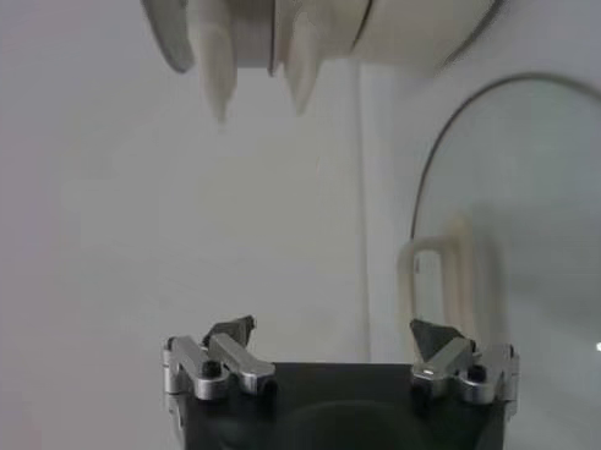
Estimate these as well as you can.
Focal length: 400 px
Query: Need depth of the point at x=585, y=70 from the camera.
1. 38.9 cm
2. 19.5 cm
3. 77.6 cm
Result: 2
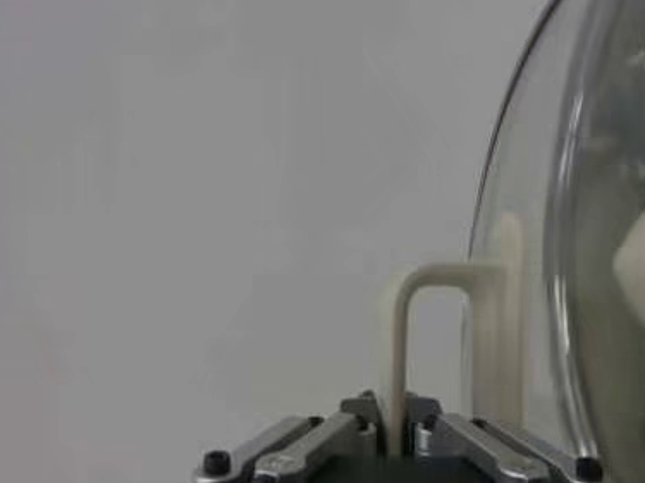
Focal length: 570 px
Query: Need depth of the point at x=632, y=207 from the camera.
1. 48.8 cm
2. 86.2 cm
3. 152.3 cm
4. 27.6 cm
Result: 4
